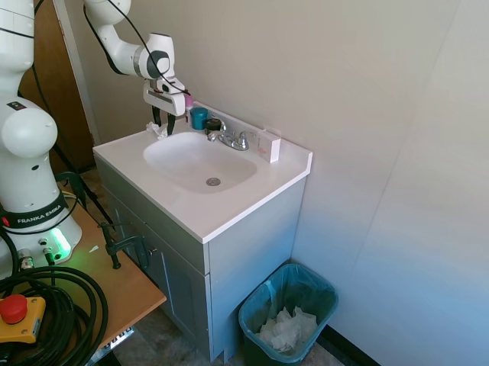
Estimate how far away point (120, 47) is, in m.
0.915
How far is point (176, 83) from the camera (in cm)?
103.7
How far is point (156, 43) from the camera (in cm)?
93.4
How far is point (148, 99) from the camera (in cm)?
112.4
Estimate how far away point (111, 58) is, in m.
0.918
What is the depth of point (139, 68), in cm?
91.2
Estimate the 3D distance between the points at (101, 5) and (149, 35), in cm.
26.8
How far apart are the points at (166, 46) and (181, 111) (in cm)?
21.1
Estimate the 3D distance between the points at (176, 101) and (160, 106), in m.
0.102
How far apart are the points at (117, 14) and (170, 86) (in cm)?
30.1
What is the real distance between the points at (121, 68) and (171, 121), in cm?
24.4
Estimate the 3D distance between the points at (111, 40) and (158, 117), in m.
0.329
